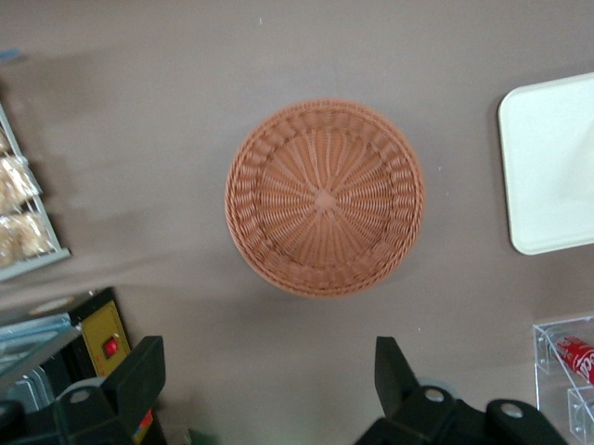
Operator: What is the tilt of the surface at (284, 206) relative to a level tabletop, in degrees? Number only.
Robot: 1
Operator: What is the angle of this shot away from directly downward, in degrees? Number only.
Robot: 9
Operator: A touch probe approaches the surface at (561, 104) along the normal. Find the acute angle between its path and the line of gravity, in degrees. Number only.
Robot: 1
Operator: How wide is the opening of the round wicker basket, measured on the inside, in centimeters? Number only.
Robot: 27.4
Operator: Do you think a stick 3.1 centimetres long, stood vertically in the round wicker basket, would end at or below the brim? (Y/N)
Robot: Y
